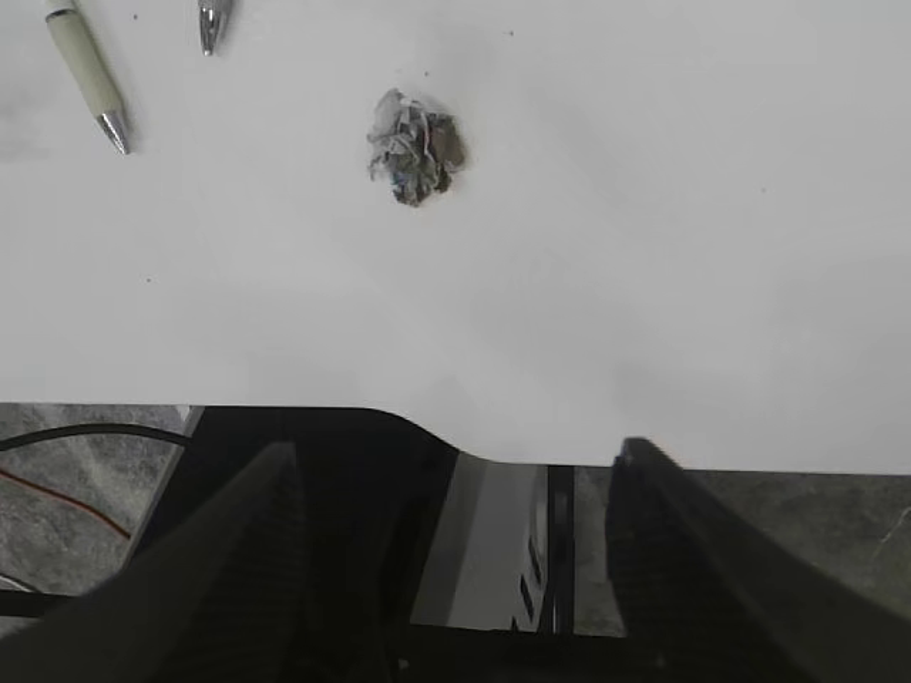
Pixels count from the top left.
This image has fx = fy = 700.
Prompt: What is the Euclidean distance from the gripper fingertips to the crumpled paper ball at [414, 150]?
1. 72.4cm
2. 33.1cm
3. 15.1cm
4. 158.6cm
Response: 3

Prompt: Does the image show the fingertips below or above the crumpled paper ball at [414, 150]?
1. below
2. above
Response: 1

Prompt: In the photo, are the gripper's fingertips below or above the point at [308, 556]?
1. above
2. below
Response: 1

